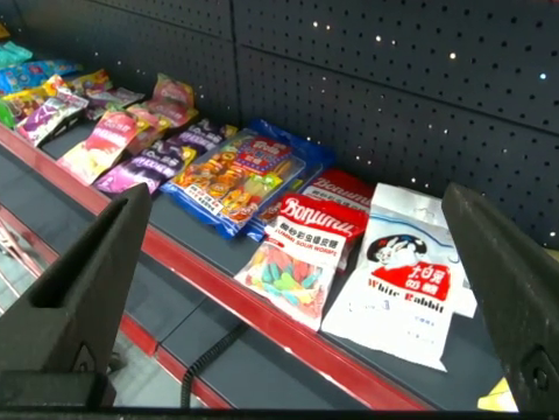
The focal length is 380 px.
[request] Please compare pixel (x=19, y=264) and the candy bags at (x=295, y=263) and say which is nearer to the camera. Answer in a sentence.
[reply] Of the candy bags at (x=295, y=263) and pixel (x=19, y=264), the one nearer the lens is the candy bags at (x=295, y=263).
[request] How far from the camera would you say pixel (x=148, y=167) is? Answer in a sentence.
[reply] The estimated depth of pixel (x=148, y=167) from the camera is 65.8 centimeters.
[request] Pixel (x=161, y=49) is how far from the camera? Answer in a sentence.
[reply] The camera is separated from pixel (x=161, y=49) by 78.5 centimeters.
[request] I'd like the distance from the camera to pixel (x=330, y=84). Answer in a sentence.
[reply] Relative to the camera, pixel (x=330, y=84) sits at a depth of 60.3 centimeters.
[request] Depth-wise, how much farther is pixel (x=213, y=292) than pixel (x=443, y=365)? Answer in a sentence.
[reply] Subtracting the depth of pixel (x=443, y=365) from that of pixel (x=213, y=292) gives 10.1 centimeters.
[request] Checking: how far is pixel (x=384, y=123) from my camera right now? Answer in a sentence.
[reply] Relative to the camera, pixel (x=384, y=123) sits at a depth of 58.7 centimeters.
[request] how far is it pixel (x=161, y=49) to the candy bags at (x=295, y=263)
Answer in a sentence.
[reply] The real-world distance between pixel (x=161, y=49) and the candy bags at (x=295, y=263) is approximately 55.6 centimeters.
